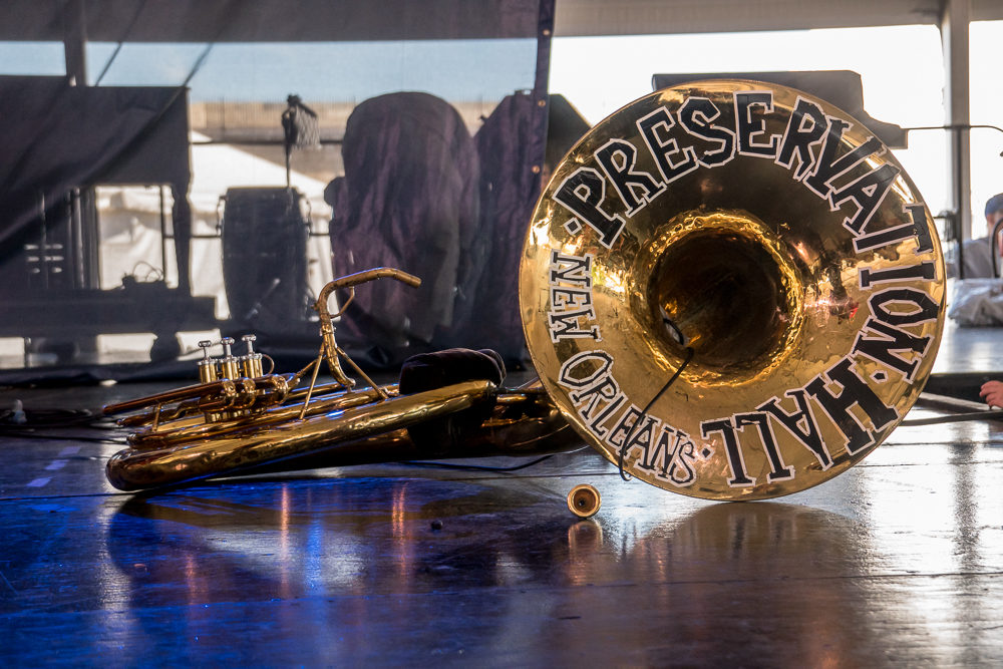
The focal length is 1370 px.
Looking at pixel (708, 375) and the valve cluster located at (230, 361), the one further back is the valve cluster located at (230, 361).
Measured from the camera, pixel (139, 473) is 2.16 meters away.
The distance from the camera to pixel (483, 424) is 2.21 meters.
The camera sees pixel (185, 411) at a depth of 2.28 meters.
